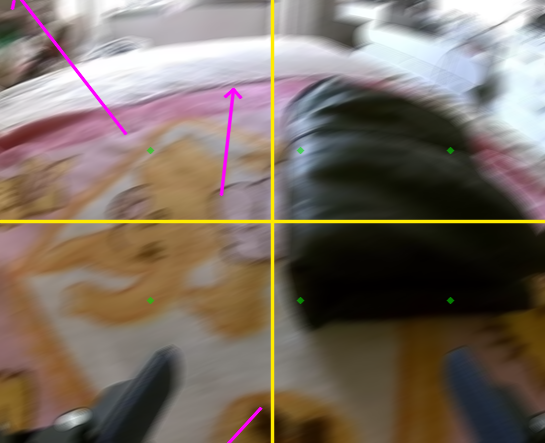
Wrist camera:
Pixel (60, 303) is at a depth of 23.9 cm.
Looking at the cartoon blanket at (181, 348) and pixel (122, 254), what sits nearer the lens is the cartoon blanket at (181, 348).
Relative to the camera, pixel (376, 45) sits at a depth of 194.4 cm.
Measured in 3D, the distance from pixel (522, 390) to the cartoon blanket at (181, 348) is 25.4 cm.
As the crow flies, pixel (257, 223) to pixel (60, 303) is 20.3 cm.
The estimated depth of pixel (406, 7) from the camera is 188.8 cm.
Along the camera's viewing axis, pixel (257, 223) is 32.5 cm out.
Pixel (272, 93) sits 64.4 cm from the camera.
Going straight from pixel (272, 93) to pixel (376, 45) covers 174.9 cm.
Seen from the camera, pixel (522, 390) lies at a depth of 16.6 cm.
